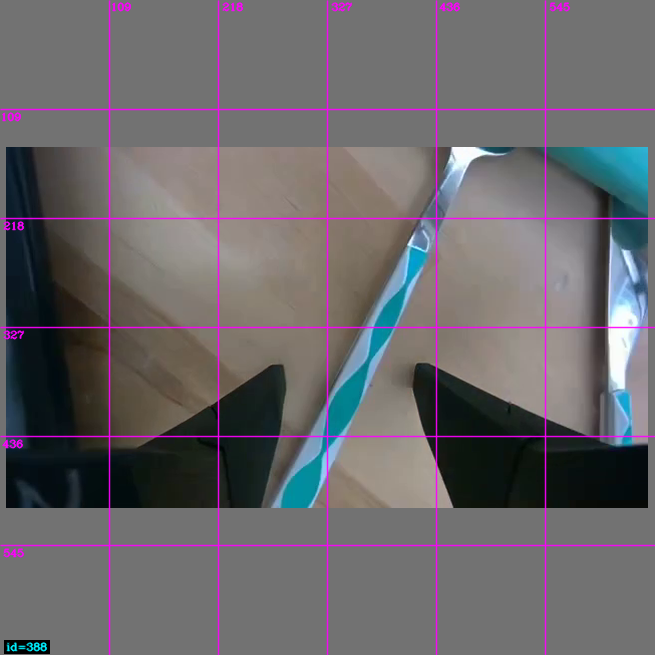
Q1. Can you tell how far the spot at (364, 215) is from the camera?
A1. Approx. 93mm

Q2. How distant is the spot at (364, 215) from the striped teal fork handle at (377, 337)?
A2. Approx. 37mm

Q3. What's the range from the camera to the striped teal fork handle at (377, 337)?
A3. Approx. 102mm

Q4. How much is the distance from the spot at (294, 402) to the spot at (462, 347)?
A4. Approx. 58mm

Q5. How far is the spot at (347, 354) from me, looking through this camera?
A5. Approx. 104mm

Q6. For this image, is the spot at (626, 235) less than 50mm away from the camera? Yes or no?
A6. No

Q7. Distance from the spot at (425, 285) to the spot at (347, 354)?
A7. Approx. 32mm

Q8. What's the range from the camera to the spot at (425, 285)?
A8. Approx. 100mm

